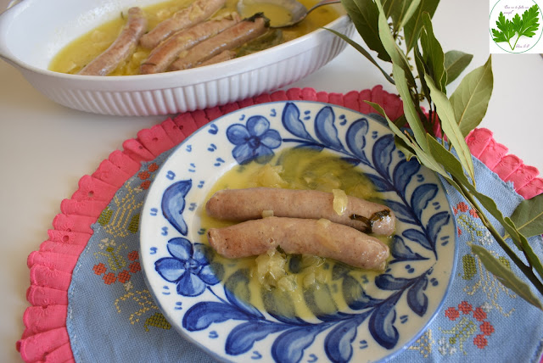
Operator: Given pixel column 333, row 246 and pixel column 481, row 140, return the one farther from the camera. Tell me briefly.
Robot: Pixel column 481, row 140, I'd say.
Operator: Which one is farther, camera-wise: pixel column 529, row 226 or pixel column 265, row 135? Tell me briefly.
Robot: pixel column 265, row 135
Operator: What is the depth value of the green leaf at column 451, row 127? Tell me briefly.
Robot: 462 millimetres.
Operator: How far off is the sausage at column 299, row 208 from whoever took this picture? Answer in a sentence.
Robot: That's 484 millimetres.
